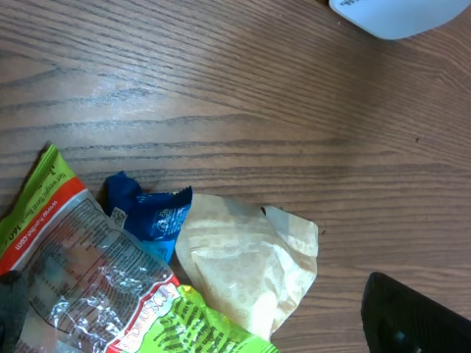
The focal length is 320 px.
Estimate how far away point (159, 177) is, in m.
0.221
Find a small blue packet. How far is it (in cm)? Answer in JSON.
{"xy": [148, 214], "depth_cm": 18.1}
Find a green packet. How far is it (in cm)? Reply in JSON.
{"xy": [112, 304], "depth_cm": 16.1}
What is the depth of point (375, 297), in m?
0.081
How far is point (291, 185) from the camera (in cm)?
27.0
